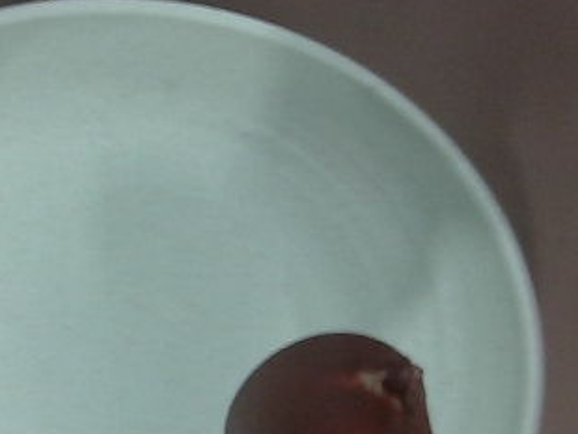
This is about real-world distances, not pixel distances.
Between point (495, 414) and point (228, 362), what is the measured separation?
0.222 feet

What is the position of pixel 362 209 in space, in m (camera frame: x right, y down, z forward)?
(0.018, -0.002, 0.209)

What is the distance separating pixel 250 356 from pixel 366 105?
74mm

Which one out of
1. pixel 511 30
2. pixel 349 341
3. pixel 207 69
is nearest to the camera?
pixel 349 341

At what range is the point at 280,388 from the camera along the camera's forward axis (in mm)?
128

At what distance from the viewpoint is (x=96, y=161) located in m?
0.20

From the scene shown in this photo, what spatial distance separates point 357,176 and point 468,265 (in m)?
0.03

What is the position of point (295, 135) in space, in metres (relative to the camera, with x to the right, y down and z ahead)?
(0.001, -0.019, 0.199)

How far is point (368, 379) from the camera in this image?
4.99 inches

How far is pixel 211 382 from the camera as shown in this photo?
0.722 ft

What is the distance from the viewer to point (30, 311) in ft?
0.68

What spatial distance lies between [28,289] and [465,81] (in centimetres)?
11.6

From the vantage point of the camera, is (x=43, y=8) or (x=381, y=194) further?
(x=381, y=194)

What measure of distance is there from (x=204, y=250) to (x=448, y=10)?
0.08 metres

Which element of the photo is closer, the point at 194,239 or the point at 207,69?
the point at 207,69

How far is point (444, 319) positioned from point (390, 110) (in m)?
0.06

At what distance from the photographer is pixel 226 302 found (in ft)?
0.70

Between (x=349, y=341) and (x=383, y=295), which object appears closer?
(x=349, y=341)

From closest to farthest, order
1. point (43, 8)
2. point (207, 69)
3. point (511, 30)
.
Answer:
point (43, 8) → point (207, 69) → point (511, 30)

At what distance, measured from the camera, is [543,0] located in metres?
0.21

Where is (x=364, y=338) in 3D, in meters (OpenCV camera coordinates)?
(0.012, 0.019, 0.135)

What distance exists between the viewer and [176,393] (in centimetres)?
22.0

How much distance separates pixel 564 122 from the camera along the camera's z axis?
0.712 feet
